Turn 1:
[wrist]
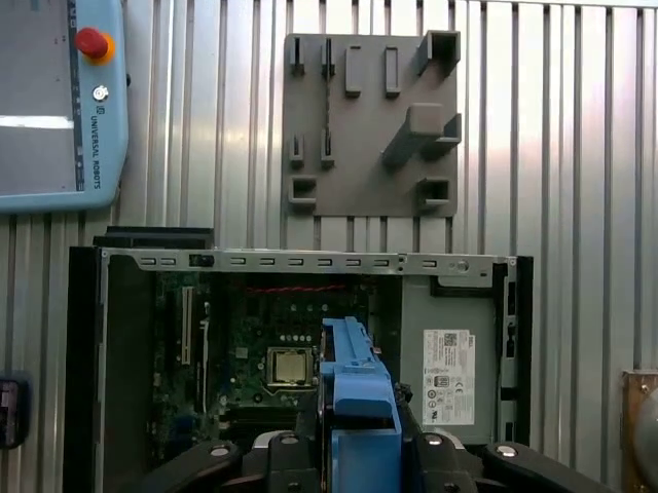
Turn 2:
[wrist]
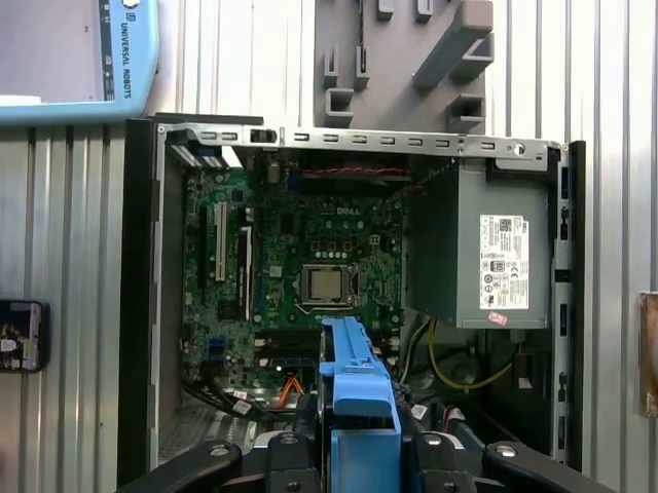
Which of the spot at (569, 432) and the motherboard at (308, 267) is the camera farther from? the motherboard at (308, 267)
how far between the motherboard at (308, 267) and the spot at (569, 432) 28.4 centimetres
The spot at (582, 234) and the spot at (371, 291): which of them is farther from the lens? the spot at (371, 291)
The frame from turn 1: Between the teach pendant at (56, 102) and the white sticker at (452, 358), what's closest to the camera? the white sticker
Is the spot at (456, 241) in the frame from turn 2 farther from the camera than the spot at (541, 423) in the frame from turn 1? no
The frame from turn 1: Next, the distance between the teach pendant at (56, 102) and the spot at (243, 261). 32.1 centimetres
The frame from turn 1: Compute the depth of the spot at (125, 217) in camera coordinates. 47.6 centimetres
